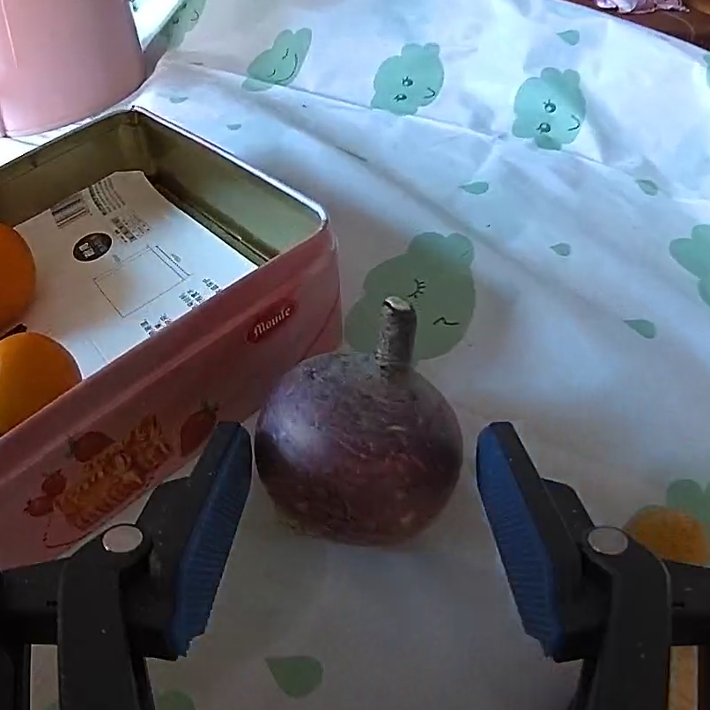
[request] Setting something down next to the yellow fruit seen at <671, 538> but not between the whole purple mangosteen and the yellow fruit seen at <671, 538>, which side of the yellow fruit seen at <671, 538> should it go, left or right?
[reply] Right
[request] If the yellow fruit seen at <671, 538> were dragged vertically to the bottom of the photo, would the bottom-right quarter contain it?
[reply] Yes
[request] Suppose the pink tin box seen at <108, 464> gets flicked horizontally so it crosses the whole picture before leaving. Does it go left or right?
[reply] Right
